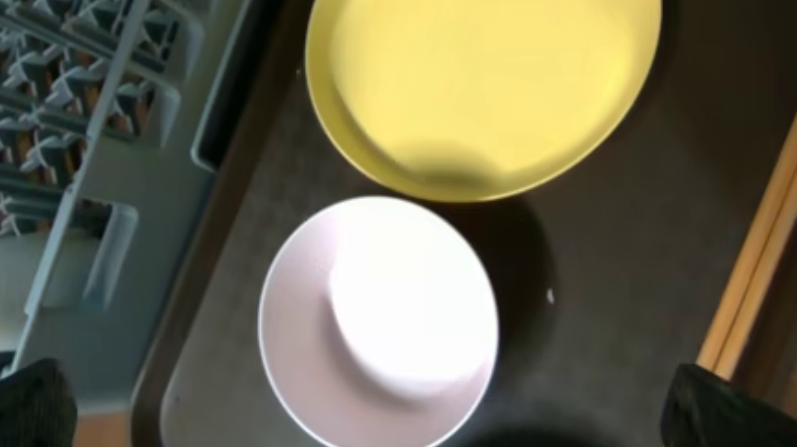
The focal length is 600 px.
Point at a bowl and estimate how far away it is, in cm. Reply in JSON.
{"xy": [376, 298], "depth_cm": 32.1}
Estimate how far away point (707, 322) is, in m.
0.26
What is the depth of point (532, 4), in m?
0.32
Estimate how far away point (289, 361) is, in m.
0.30
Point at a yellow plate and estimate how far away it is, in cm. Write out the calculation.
Position in the image: (486, 15)
Opposite edges: (308, 34), (658, 34)
Apparent size = 658 - 308 = 350 px
True size ≈ 18.4 cm
Depth = focal length · true size / apparent size = 600 · 18.4 / 350 = 31.5 cm
